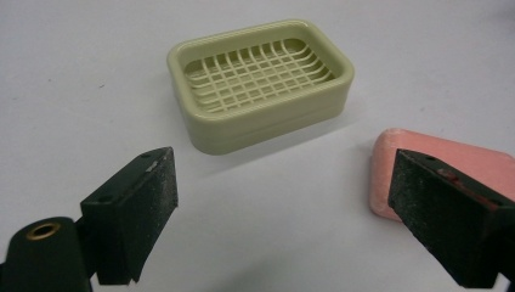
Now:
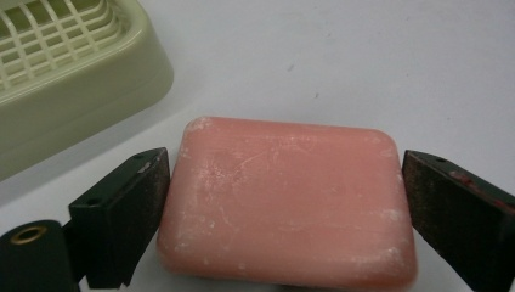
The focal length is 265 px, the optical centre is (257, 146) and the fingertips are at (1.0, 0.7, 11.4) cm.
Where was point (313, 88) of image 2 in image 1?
[440, 125]
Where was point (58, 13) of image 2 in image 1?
[277, 51]
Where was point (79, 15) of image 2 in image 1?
[290, 55]
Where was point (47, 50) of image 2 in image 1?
[278, 74]
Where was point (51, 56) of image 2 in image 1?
[281, 78]
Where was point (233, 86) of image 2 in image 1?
[385, 115]
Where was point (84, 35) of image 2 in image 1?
[298, 68]
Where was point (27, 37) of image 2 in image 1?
[263, 64]
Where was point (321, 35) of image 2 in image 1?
[441, 91]
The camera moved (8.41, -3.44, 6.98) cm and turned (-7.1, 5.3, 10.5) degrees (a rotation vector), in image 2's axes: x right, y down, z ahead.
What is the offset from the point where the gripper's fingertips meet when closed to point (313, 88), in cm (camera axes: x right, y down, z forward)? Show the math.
In image 1: (440, 125)
Lens distortion: small
With the camera's turn undone = (440, 125) rotated by (7.1, -5.3, -10.5) degrees = (400, 64)
Disparity in x = 400 − 313 = 87 px
Pixels from centre = 400 − 257 = 143 px
Depth = (focal length × move right − pixels from centre × move ahead) ÷ disparity = (265 × 8.41 − 143 × 6.98) ÷ 87 = (2228.65 − 998.14) ÷ 87 = 1230.51 ÷ 87 = 14.1 cm
Right of the camera = (x − centre x) × depth ÷ focal length = (313 − 257) × 14.1 ÷ 265 = 3.0 cm
Down from the camera = (y − centre y) × depth ÷ focal length = (88 − 146) × 14.1 ÷ 265 = -3.1 cm
Offset = (right, down, depth) − fingertips = (3.0, -3.1, 14.1) − (1.0, 0.7, 11.4) = (2.0, -3.8, 2.7) cm
Would the fingertips close on that exact spot? no
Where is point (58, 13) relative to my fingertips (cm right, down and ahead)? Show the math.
In image 1: (277, 51)
Lens distortion: small
With the camera's turn undone = (277, 51) rotated by (7.1, -5.3, -10.5) degrees = (231, 12)
Disparity in x = 231 − 58 = 173 px
Pixels from centre = 231 − 257 = -26 px
Depth = (focal length × move right − pixels from centre × move ahead) ÷ disparity = (265 × 8.41 − (-26) × 6.98) ÷ 173 = (2228.65 − (-181.48)) ÷ 173 = 2410.13 ÷ 173 = 13.9 cm
Right of the camera ≈ -10.6 cm
Down from the camera ≈ -7.0 cm
Offset = (right, down, depth) − fingertips = (-10.6, -7.0, 13.9) − (1.0, 0.7, 11.4) = (-11.6, -7.7, 2.5) cm
Would the fingertips close on that exact spot? no
